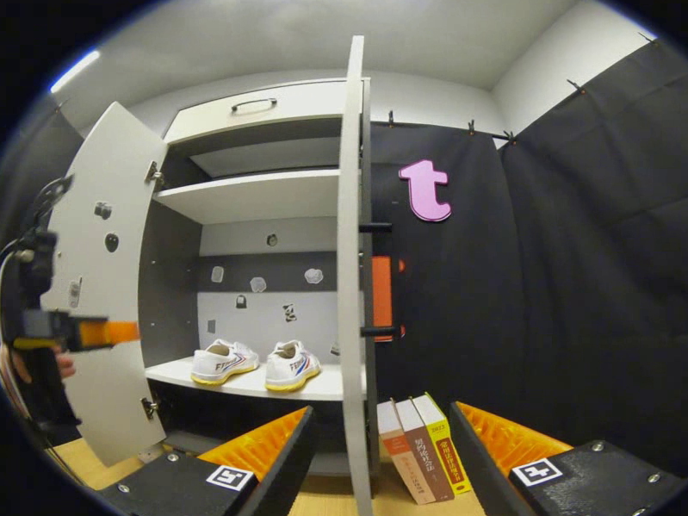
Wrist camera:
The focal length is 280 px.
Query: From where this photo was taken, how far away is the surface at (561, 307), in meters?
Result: It's about 0.627 meters away.
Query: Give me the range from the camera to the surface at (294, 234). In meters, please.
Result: I'd estimate 0.778 meters.
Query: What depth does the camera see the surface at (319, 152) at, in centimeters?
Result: It's 68.6 centimeters away.
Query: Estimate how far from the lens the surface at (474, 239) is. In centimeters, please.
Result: The camera is 86.3 centimeters from the surface at (474, 239).
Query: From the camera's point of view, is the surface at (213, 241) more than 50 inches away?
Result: No.
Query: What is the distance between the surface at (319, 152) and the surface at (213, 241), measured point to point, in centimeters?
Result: About 43.5 centimeters.
